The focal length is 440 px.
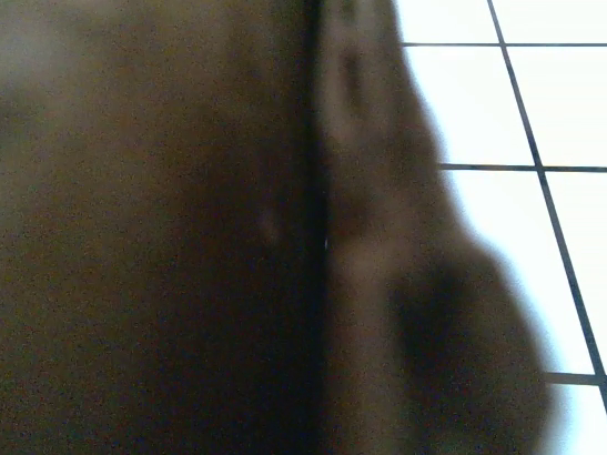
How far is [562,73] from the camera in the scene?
0.801ft

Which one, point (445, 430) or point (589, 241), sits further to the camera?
point (589, 241)

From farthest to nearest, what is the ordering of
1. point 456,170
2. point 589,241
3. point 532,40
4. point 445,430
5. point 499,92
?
point 532,40 > point 499,92 > point 456,170 > point 589,241 > point 445,430

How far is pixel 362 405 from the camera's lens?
71 mm

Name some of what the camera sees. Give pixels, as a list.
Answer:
- cardboard (127,231)

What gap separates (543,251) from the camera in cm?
18.3

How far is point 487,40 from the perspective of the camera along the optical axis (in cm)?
26.5

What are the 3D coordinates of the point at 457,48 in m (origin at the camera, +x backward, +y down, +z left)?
(-0.263, -0.109, -0.094)

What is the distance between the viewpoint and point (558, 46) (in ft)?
0.85

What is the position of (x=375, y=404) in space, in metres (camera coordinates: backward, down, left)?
(-0.071, 0.029, -0.012)

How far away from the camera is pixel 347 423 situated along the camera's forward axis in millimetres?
66

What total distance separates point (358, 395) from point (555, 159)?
0.19m

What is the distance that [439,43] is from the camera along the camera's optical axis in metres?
0.27

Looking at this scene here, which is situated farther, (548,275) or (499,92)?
(499,92)

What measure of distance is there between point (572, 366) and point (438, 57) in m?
0.18

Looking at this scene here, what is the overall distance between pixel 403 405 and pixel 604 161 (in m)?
0.20

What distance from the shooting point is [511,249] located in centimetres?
18.5

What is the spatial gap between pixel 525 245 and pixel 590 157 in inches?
2.64
